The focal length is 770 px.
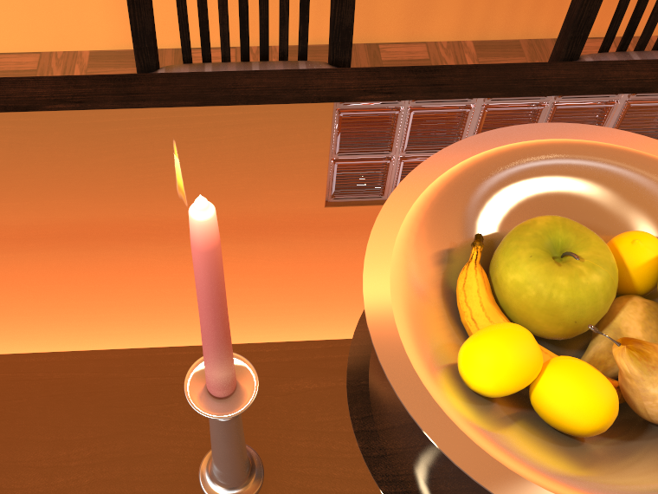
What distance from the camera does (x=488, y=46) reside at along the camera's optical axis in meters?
1.71

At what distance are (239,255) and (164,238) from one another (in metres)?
0.07

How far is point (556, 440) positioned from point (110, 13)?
1.37 metres

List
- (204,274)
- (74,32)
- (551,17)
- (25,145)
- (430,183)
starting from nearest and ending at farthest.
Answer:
(204,274) → (430,183) → (25,145) → (74,32) → (551,17)

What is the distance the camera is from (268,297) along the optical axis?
60 centimetres

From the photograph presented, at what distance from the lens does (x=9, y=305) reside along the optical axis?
58cm

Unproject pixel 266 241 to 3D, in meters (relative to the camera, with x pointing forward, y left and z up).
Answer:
(0.63, 0.05, 0.00)

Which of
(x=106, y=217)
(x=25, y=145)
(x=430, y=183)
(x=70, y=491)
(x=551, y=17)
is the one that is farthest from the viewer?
(x=551, y=17)

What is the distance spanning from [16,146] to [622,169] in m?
0.52

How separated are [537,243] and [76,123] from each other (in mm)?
428

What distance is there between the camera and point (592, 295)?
0.52 metres

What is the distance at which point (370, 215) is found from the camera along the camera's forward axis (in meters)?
0.66

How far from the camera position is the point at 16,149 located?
2.23 ft

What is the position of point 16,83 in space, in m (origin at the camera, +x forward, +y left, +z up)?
(0.73, 0.31, 0.16)

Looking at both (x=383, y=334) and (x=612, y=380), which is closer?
(x=383, y=334)

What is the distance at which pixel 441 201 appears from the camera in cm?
58

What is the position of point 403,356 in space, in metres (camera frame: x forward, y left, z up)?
(0.50, -0.05, -0.07)

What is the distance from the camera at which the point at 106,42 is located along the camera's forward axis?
5.32ft

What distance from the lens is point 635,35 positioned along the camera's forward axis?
1755 mm

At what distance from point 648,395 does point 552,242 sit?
0.12 metres

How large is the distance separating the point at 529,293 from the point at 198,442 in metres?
0.25

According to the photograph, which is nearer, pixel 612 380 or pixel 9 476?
pixel 9 476

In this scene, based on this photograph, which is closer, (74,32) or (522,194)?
(522,194)
